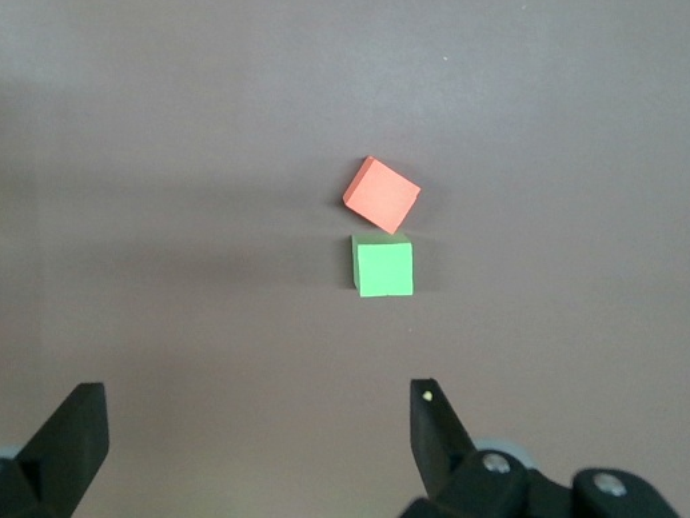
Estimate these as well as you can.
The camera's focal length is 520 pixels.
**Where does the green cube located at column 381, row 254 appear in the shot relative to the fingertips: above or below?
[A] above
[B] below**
A

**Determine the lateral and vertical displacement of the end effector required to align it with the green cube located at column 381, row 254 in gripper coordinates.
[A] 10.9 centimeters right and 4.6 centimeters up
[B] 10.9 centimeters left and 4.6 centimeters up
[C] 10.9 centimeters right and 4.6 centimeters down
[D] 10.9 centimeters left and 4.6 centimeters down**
C

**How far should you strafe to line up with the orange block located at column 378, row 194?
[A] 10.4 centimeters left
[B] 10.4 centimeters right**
B

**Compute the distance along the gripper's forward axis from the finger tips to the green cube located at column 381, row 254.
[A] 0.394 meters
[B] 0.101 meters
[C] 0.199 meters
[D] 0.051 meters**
A

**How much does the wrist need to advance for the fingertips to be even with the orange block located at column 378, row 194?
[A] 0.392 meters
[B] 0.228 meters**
A

